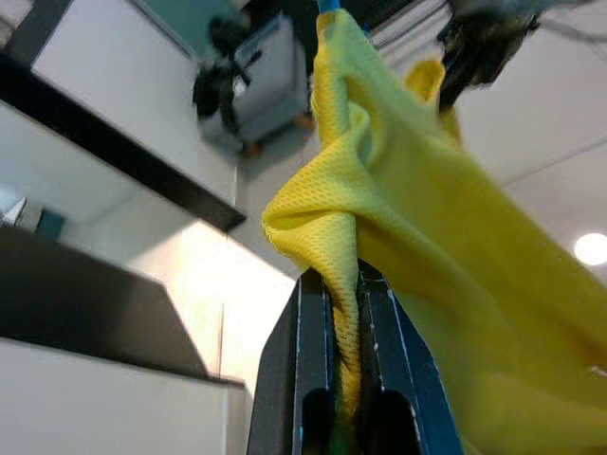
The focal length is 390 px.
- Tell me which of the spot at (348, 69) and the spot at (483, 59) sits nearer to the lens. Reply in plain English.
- The spot at (348, 69) is closer.
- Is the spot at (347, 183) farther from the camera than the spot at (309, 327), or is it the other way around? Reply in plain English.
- The spot at (347, 183) is further away.
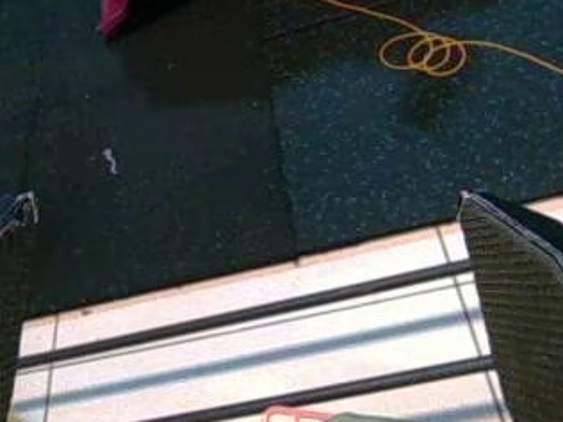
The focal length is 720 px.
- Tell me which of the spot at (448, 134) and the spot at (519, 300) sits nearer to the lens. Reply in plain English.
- The spot at (519, 300) is closer.
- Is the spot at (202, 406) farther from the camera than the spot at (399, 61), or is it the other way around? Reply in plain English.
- The spot at (399, 61) is further away.
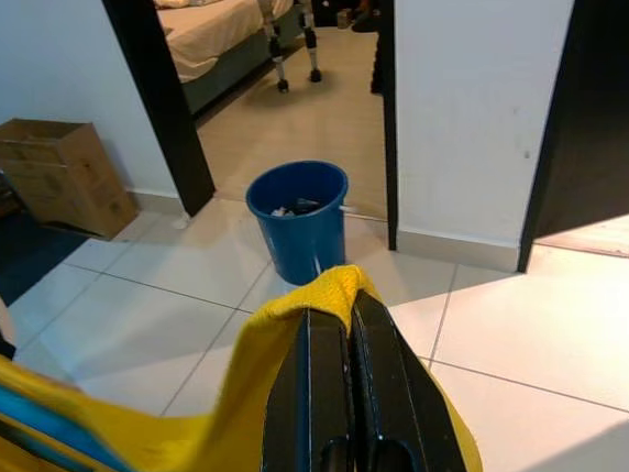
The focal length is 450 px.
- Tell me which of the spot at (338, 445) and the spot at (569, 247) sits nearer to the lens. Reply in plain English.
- The spot at (338, 445) is closer.
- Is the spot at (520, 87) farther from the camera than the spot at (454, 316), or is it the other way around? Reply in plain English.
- The spot at (454, 316) is further away.
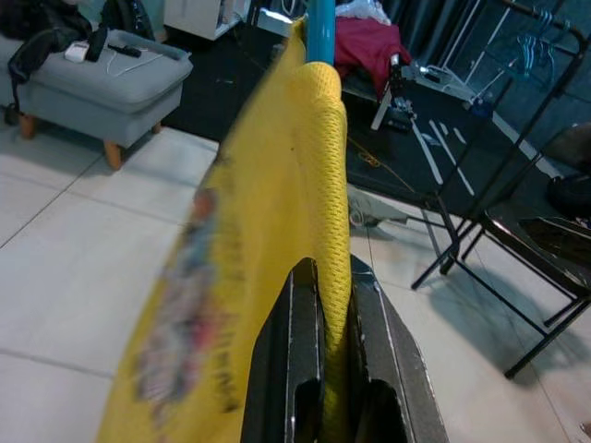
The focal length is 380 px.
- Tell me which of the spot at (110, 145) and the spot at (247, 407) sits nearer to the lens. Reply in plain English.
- The spot at (247, 407) is closer.
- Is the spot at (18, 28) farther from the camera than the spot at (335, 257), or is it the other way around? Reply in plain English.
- The spot at (18, 28) is further away.
